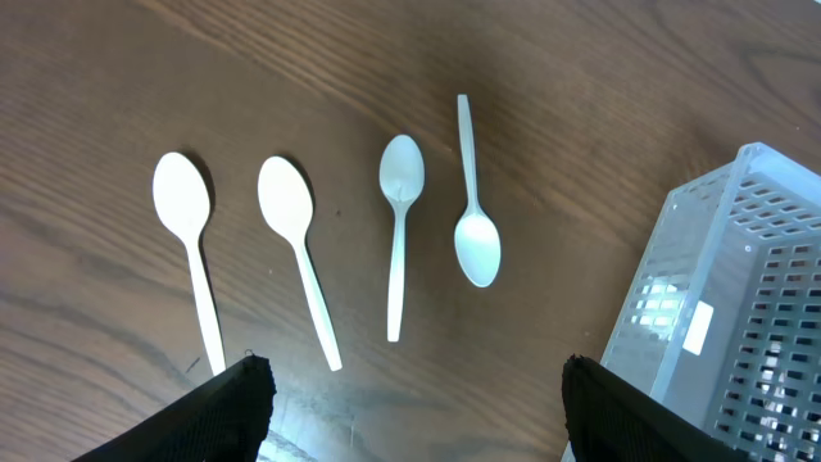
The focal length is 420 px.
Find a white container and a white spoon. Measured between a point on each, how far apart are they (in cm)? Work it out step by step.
White container: at (713, 345), depth ≈ 36.1 cm
White spoon: at (403, 166), depth ≈ 34.7 cm
Gap across the image ≈ 31.2 cm
Depth gap = 36.1 - 34.7 = 1.4 cm
Distance = √(gap across the image² + depth gap²) = √(31.2² + 1.4²) = 31.2 cm
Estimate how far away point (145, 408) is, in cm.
29.6
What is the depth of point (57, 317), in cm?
29.7
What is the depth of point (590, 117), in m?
0.382
